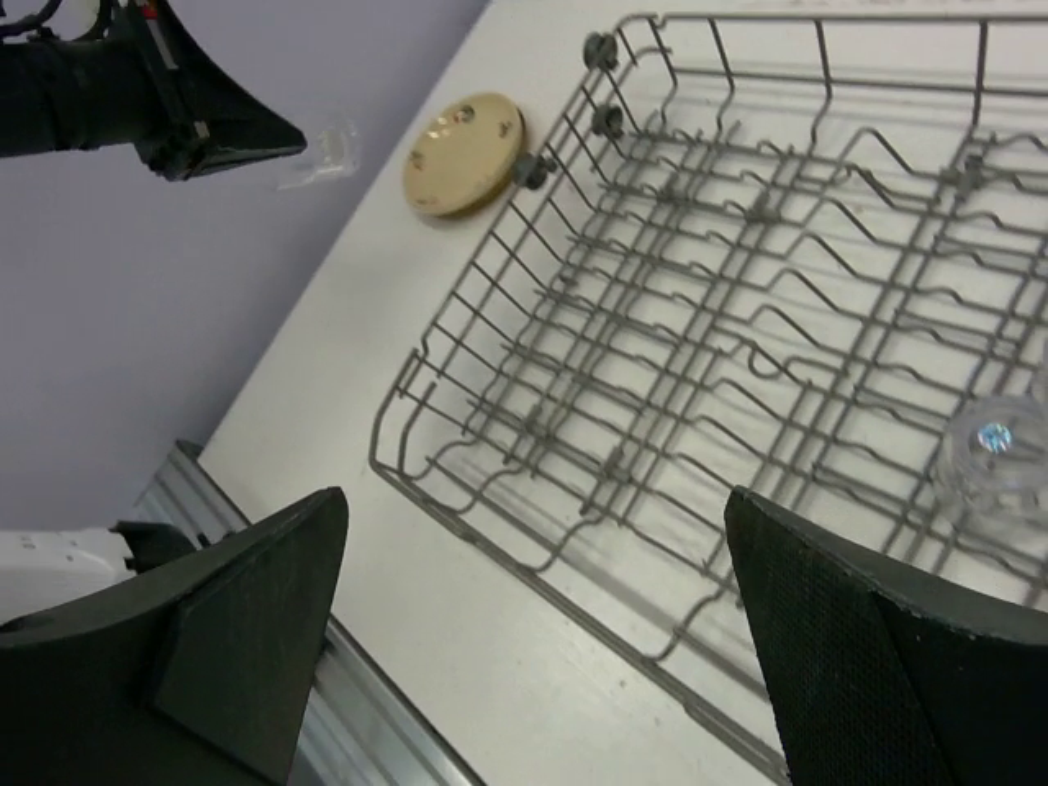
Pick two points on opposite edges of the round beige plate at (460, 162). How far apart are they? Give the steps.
Actual size ≈ 15.3 cm
Edges: (413, 207), (515, 105)
Size in pixels = √((515 − 413)² + (207 − 105)²) = 144 px
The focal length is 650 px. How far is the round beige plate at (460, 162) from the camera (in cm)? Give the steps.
Depth = focal length × actual size / size in pixels = 650 × 15.3 / 144 = 69.1 cm
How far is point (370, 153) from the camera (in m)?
0.830
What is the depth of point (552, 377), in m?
0.549
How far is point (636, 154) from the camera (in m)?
0.590
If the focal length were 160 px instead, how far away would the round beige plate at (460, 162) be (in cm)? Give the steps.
Depth = focal length × actual size / size in pixels = 160 × 15.3 / 144 = 17.0 cm
